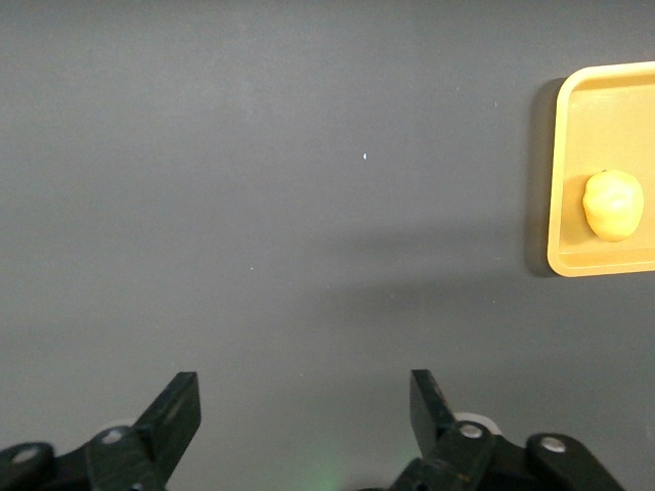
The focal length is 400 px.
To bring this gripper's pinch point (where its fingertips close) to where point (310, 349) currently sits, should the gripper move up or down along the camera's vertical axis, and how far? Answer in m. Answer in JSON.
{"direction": "down", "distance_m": 0.087}

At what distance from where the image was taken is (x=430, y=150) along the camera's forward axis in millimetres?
521

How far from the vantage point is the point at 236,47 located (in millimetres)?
487

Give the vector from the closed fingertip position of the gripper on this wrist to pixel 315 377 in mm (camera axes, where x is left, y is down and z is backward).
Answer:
(13, 135, -446)

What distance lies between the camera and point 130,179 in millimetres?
529

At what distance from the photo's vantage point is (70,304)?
577mm

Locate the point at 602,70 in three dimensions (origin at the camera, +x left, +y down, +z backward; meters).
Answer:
(-0.325, -0.215, -0.470)

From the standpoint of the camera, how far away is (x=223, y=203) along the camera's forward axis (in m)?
0.538

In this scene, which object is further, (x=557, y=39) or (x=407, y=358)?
(x=407, y=358)

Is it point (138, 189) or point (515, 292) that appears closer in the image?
point (138, 189)

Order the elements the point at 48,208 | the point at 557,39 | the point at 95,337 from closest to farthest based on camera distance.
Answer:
1. the point at 557,39
2. the point at 48,208
3. the point at 95,337

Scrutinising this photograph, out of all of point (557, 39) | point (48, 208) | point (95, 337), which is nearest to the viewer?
point (557, 39)

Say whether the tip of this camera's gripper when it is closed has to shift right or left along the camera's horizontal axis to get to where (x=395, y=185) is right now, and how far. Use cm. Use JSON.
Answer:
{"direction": "right", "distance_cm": 9.7}

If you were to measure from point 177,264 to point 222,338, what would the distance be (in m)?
0.128

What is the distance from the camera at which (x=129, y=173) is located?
1.730ft

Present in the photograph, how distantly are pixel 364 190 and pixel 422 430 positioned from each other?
42.7cm

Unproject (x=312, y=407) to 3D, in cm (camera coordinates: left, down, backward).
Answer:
(2.8, 24.9, -62.4)

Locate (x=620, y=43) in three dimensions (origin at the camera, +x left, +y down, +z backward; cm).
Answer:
(-35.9, -25.6, -48.8)

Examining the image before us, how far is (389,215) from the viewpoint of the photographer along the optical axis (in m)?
0.543

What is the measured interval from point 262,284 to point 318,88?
276mm

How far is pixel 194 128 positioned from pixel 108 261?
227 millimetres

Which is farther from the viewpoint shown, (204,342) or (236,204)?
(204,342)

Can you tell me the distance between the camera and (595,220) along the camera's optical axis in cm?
50.5

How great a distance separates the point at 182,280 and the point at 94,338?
0.169 metres

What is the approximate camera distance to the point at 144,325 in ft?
1.923

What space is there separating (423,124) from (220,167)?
0.271 metres

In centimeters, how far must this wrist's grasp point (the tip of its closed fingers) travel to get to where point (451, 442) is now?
7.5
